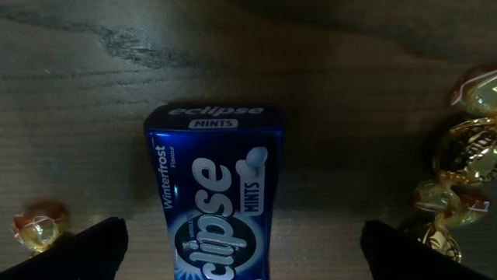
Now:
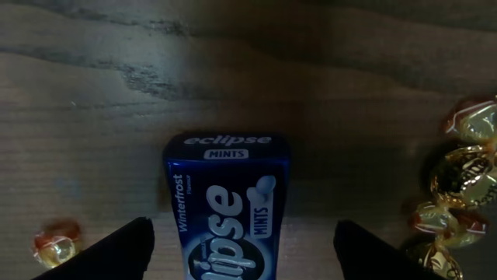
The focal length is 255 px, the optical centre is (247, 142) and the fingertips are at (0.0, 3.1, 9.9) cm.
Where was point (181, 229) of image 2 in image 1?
[166, 206]
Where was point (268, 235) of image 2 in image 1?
[259, 212]
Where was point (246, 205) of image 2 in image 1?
[236, 180]
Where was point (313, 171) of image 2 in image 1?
[309, 147]
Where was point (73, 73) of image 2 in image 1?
[44, 36]
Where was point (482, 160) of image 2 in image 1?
[490, 133]
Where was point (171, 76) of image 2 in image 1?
[154, 40]
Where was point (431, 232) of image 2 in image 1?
[431, 211]
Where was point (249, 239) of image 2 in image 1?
[239, 216]
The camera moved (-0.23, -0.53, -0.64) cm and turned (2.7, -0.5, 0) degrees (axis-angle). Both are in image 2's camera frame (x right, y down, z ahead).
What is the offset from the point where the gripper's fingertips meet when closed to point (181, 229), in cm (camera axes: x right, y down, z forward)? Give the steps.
Match in image 1: (166, 206)
Lens distortion: small
Without the rotation = (166, 206) rotated by (-2.7, 0.5, 0) degrees = (167, 219)
Shift in x = 167 - 181 = -14 px
Pixels from centre = 167 - 247 = -80 px
Depth = (focal length * move right - pixels from centre * move ahead) / shift = (255 * (-0.23) - (-80) * (-0.64)) / (-14) = (-58.65 - 51.2) / (-14) = -109.85 / (-14) = 7.8 cm
Right of the camera = (x - centre x) * depth / focal length = (181 - 247) * 7.8 / 255 = -2.0 cm
Down from the camera = (y - centre y) * depth / focal length = (229 - 142) * 7.8 / 255 = 2.7 cm
From the fingertips = (right, down, depth) - fingertips = (-2.0, 2.7, 7.8) - (0.0, 3.1, 9.9) = (-2.0, -0.4, -2.1) cm
Between the fingers? maybe
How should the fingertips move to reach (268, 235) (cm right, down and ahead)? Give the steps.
Match in image 1: (259, 212)
Lens distortion: small
Without the rotation = (259, 212) rotated by (-2.7, 0.5, 0) degrees = (261, 225)
Shift in y = 225 - 235 = -10 px
Pixels from centre = 225 - 142 = 83 px
Depth = (focal length * move down - pixels from centre * move ahead) / shift = (255 * (-0.53) - 83 * (-0.64)) / (-10) = (-135.15 - (-53.12)) / (-10) = -82.03 / (-10) = 8.2 cm
Right of the camera = (x - centre x) * depth / focal length = (268 - 247) * 8.2 / 255 = 0.7 cm
Down from the camera = (y - centre y) * depth / focal length = (235 - 142) * 8.2 / 255 = 3.0 cm
From the fingertips = (right, down, depth) - fingertips = (0.7, 3.0, 8.2) - (0.0, 3.1, 9.9) = (0.7, -0.1, -1.7) cm
Between the fingers? yes
